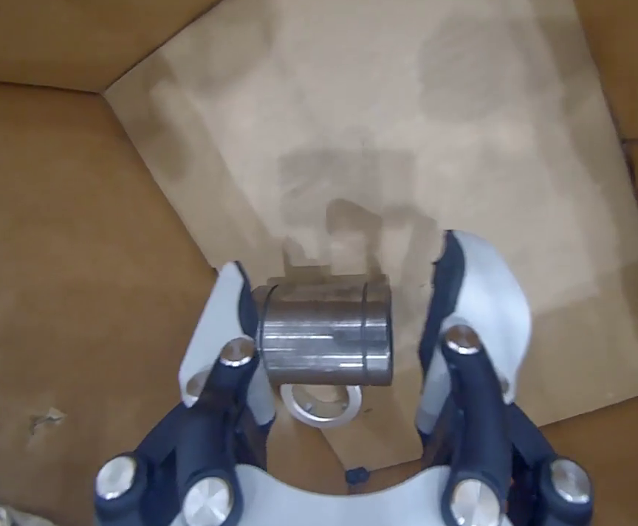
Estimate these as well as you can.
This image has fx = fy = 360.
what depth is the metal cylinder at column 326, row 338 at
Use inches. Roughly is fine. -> around 6 in
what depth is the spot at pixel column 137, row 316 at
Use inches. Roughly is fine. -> around 6 in
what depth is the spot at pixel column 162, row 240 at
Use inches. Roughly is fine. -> around 8 in
